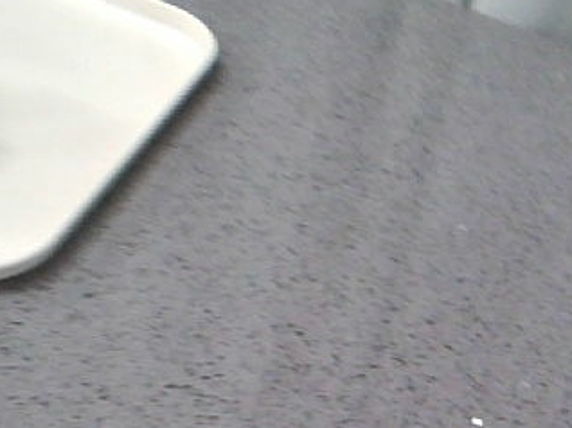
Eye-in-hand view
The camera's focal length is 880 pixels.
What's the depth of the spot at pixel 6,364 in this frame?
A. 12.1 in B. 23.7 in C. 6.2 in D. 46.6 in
A
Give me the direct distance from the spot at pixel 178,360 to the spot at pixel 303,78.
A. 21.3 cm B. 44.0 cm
A
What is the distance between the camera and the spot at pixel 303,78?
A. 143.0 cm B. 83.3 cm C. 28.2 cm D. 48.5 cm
D
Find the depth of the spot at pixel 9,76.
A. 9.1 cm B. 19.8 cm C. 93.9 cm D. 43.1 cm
D
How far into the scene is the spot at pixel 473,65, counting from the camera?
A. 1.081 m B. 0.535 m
B
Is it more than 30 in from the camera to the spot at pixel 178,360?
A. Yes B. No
B
